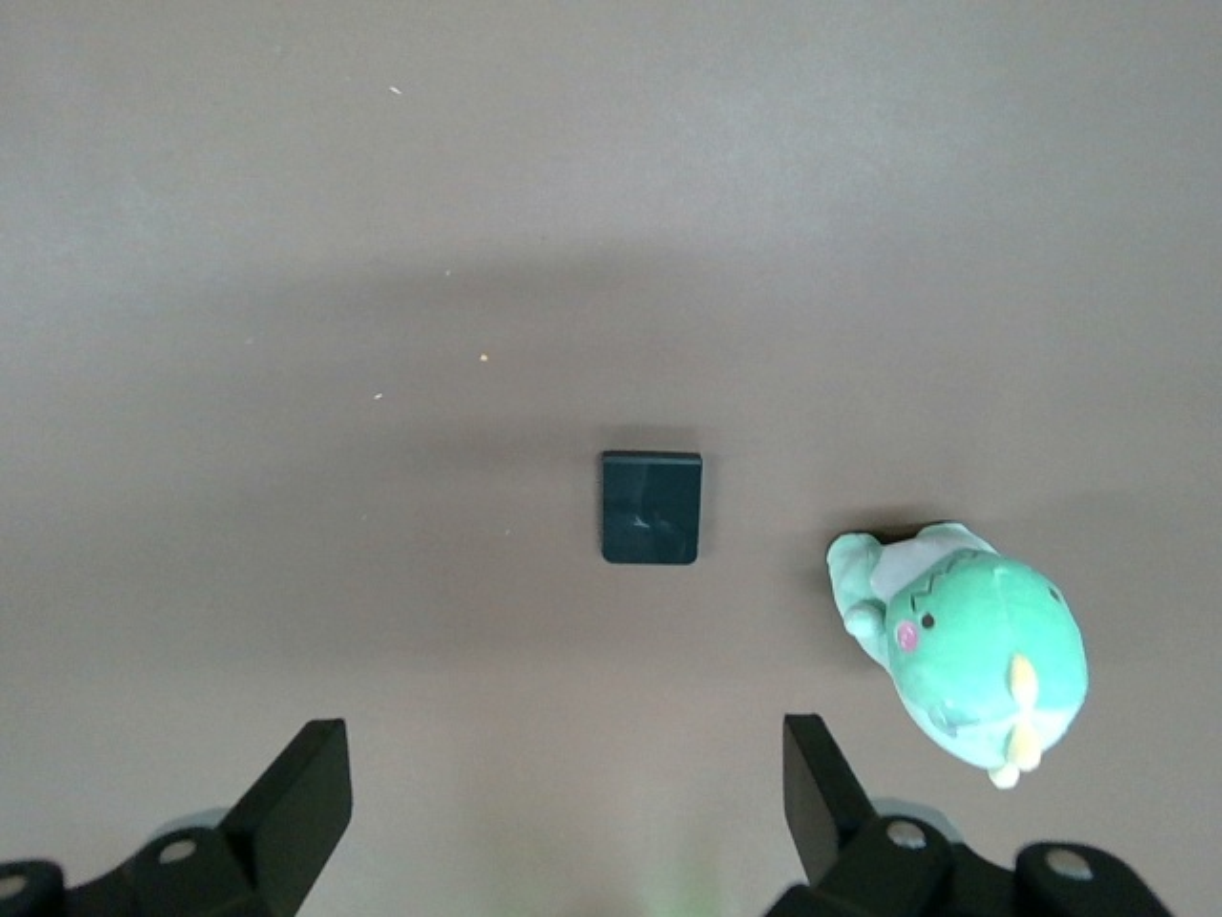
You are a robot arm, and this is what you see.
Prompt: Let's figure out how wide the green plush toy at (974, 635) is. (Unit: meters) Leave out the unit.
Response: 0.10

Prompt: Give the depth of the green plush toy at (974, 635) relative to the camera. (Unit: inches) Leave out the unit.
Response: 15

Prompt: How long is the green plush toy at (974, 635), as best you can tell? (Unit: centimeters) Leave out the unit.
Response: 18

